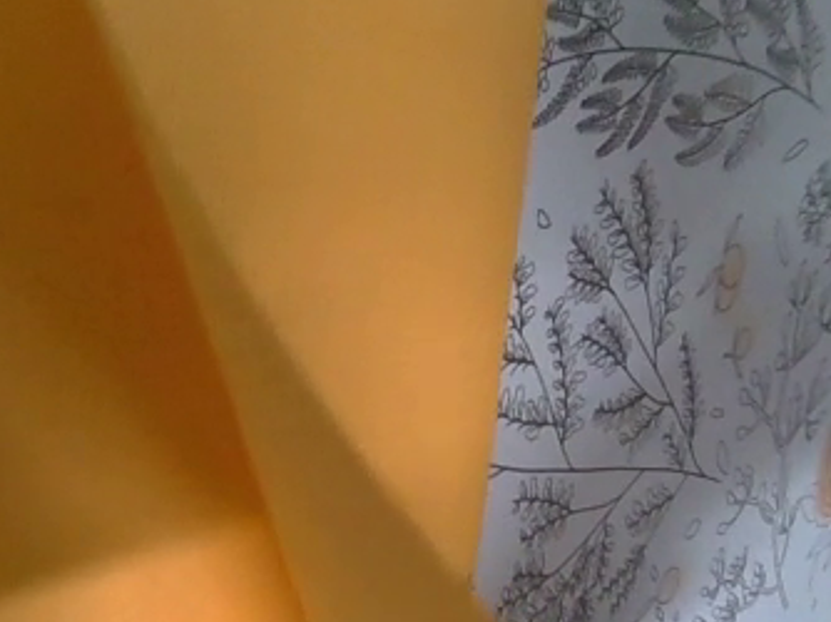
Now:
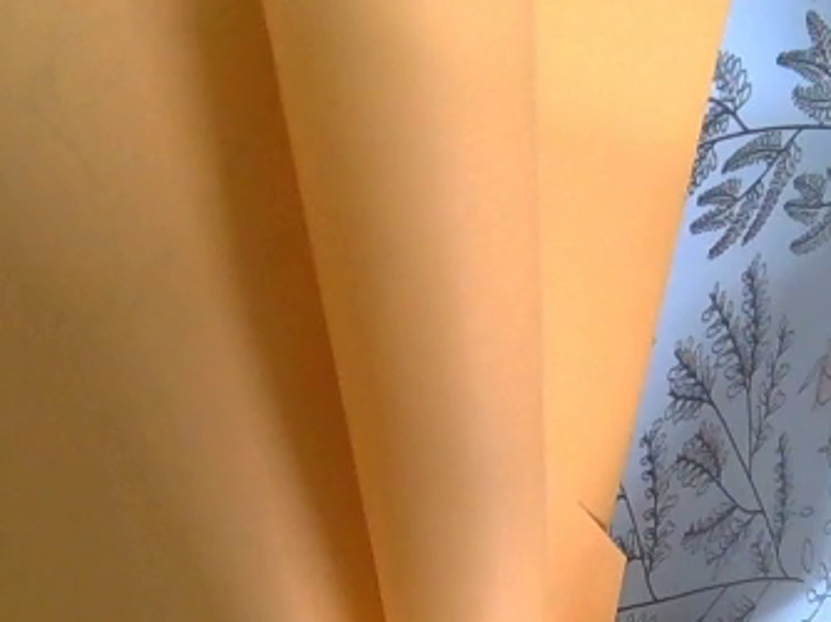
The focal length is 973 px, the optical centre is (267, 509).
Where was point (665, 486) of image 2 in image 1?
[572, 361]
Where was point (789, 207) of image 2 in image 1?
[670, 122]
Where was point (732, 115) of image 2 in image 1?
[608, 33]
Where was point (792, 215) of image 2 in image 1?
[673, 129]
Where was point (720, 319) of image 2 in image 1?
[612, 214]
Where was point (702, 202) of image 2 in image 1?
[586, 106]
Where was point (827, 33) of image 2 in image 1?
out of view
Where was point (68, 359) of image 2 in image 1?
[51, 158]
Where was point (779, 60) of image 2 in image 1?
out of view
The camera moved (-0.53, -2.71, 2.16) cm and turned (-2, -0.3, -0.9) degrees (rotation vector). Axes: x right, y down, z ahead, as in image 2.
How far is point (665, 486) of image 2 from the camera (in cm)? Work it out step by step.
Match in image 1: (572, 361)
Lens distortion: small
With the camera's turn undone = (572, 361) rotated by (2, 0.3, 0.9) degrees = (582, 331)
Parallax in y = 331 - 486 = -155 px
Pixels from centre = 331 - 509 = -178 px
Depth = (focal length × move down - pixels from centre × move ahead) / parallax = (973 × (-2.71) - (-178) × 2.16) / (-155) = (-2636.83 - (-384.48)) / (-155) = -2252.35 / (-155) = 14.5 cm
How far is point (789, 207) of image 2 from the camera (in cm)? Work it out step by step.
Match in image 1: (670, 122)
Lens distortion: small
With the camera's turn undone = (670, 122) rotated by (2, 0.3, 0.9) degrees = (688, 88)
Parallax in y = 88 - 207 = -119 px
Pixels from centre = 88 - 509 = -421 px
Depth = (focal length × move down - pixels from centre × move ahead) / parallax = (973 × (-2.71) - (-421) × 2.16) / (-119) = (-2636.83 - (-909.36)) / (-119) = -1727.47 / (-119) = 14.5 cm
